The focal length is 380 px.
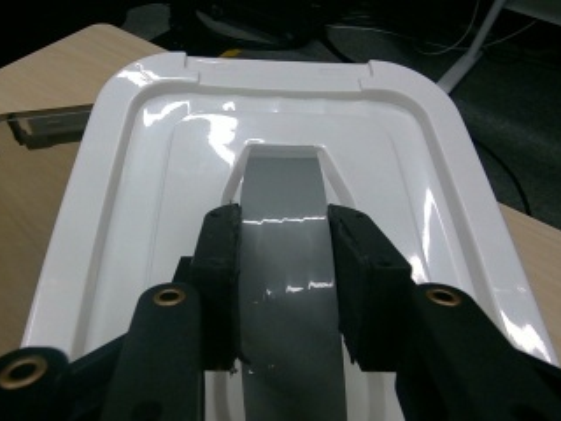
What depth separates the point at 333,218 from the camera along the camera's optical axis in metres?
0.095

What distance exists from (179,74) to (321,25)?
1.809 metres

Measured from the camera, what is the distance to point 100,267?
0.397 ft

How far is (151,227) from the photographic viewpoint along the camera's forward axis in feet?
0.452

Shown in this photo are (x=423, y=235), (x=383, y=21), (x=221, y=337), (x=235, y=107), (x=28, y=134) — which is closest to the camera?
(x=221, y=337)

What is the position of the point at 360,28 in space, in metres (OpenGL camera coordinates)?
(0.387, 0.890, -1.898)

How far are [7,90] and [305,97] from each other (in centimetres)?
46.7

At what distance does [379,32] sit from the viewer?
1887mm

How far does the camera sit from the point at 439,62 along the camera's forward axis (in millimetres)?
1763

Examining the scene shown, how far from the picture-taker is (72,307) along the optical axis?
0.337ft

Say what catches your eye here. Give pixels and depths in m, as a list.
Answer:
- grey handle [281,237]: 0.090 m
- white lid [142,202]: 0.144 m

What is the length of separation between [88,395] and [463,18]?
86.62 inches

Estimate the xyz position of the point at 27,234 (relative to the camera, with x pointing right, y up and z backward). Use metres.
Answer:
(-0.218, -0.020, -0.310)

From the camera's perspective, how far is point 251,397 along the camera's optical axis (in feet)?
0.261

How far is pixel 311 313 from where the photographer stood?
8.4 cm

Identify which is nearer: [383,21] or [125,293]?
[125,293]

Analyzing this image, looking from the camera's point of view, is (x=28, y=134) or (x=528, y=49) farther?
(x=528, y=49)
